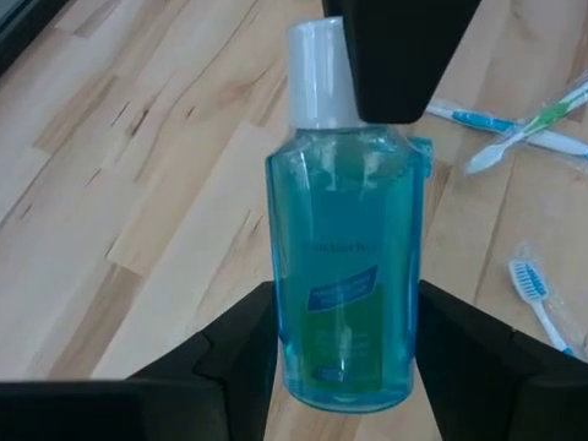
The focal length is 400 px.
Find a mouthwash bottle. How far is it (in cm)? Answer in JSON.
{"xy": [348, 167], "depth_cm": 8.3}
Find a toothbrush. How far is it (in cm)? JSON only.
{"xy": [582, 96], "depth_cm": 33.0}
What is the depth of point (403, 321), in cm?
9.4
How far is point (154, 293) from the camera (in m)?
0.284
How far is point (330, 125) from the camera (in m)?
0.084
